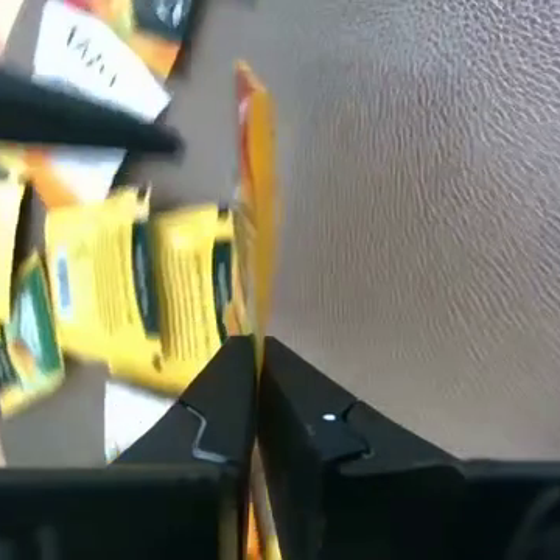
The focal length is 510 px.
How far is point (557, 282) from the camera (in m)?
0.112
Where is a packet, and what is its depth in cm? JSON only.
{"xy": [97, 234], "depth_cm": 19.4}
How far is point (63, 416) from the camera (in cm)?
24.6
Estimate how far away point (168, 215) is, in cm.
18.0
